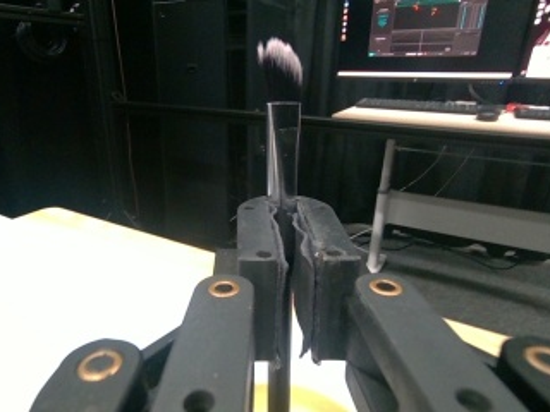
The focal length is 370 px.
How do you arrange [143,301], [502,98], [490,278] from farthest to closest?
[490,278], [502,98], [143,301]

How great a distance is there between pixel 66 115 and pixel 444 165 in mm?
1533

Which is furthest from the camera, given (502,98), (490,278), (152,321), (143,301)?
(490,278)

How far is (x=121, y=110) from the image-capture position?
4.451ft

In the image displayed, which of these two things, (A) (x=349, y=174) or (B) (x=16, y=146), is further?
(A) (x=349, y=174)

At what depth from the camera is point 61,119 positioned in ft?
4.18

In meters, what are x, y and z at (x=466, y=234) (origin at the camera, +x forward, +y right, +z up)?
(1.569, 0.774, -0.115)

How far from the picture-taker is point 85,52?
1261 mm

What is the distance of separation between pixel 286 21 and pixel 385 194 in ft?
3.30

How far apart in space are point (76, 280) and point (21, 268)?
77 mm

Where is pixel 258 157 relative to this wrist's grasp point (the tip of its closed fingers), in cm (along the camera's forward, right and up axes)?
(150.7, -7.4, 21.8)

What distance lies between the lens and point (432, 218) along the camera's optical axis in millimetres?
1601

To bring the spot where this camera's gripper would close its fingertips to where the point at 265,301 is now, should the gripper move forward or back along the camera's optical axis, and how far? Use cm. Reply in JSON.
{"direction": "back", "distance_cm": 3.5}

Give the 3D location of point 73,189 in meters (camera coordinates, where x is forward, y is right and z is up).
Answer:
(1.371, -0.771, 0.062)

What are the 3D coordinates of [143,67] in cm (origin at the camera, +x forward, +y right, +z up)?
(136.3, -49.3, 51.8)

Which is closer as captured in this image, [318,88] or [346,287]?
[346,287]

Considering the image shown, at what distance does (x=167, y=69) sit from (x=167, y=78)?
0.03 m

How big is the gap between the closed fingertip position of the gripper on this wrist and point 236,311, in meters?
0.05

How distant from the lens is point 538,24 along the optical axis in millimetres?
1219

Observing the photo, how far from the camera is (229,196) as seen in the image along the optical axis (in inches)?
64.32

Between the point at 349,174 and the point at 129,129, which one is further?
the point at 349,174

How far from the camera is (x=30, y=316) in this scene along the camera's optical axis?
33.4cm

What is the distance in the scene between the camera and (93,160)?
1423 millimetres

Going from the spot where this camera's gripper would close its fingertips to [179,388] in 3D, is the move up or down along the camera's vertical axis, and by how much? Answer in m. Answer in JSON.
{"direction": "down", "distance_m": 0.017}

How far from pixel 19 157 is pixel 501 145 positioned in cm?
139.8

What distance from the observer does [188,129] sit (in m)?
1.53

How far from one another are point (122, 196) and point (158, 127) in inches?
12.78
